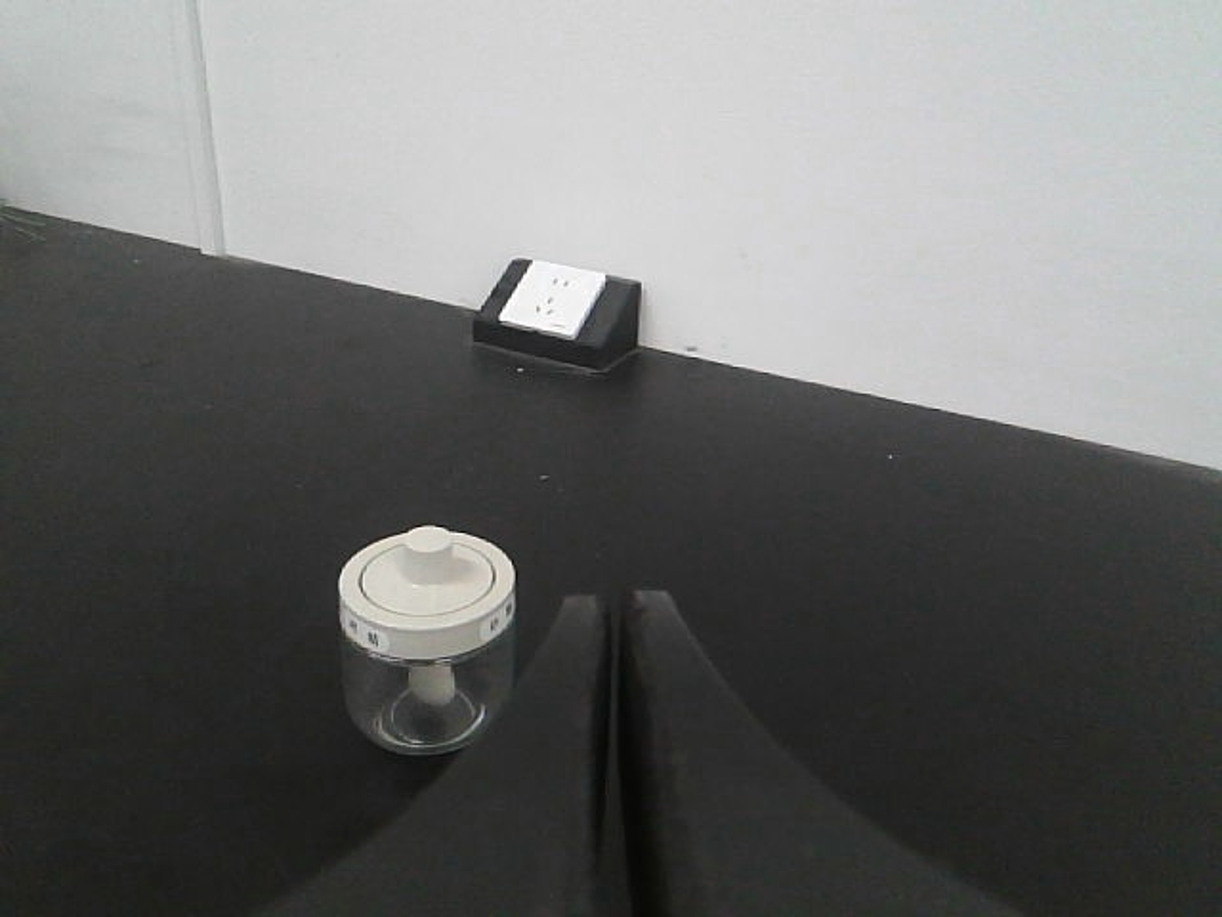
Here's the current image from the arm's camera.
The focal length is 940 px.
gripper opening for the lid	3.0 inches
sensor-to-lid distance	16.7 inches
